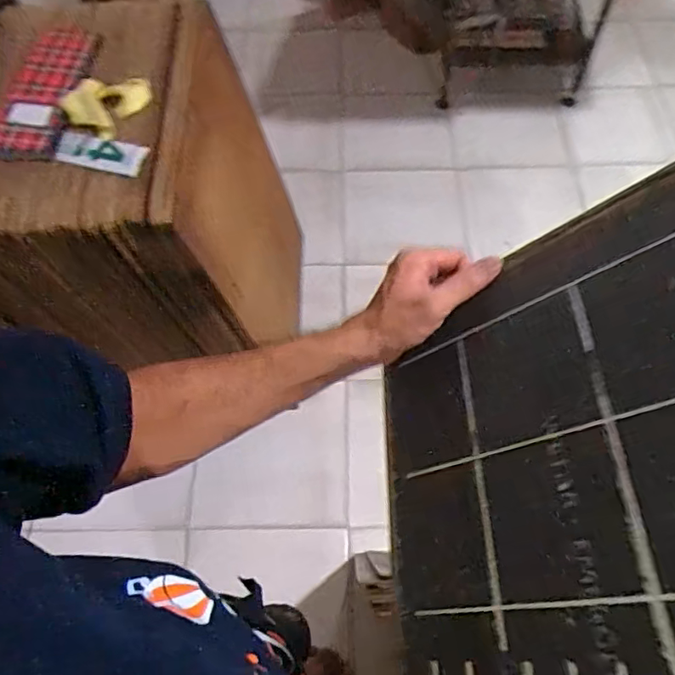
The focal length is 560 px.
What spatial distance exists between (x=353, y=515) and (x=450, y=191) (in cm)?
123.2

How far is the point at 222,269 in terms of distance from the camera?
113.5 centimetres

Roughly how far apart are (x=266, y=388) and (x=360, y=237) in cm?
173.1

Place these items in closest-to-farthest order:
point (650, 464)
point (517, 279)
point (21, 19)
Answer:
point (650, 464)
point (517, 279)
point (21, 19)

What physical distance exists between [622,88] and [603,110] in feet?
0.44

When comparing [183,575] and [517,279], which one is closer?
[517,279]

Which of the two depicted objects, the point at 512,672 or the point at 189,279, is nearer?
the point at 512,672

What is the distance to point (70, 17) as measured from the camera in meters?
1.01

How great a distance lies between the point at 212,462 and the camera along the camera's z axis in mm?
1387

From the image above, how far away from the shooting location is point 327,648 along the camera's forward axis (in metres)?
1.27

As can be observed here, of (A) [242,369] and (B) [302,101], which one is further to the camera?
(B) [302,101]

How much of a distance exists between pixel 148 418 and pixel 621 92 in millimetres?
2123

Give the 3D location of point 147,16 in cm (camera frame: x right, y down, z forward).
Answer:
(-37.1, -62.6, 109.9)

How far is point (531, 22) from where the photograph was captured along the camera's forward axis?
198.4cm

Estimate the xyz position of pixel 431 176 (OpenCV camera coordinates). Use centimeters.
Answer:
(33.7, -57.8, 202.0)

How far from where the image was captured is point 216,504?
4.610 feet

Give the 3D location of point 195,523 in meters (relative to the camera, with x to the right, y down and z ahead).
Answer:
(-0.353, 0.460, 1.395)

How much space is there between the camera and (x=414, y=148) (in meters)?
2.01

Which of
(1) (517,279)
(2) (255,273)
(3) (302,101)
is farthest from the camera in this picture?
(3) (302,101)

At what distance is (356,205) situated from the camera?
2.07 metres

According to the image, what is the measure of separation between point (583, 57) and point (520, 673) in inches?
88.50

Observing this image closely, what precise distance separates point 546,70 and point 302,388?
2.11m

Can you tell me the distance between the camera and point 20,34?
951mm
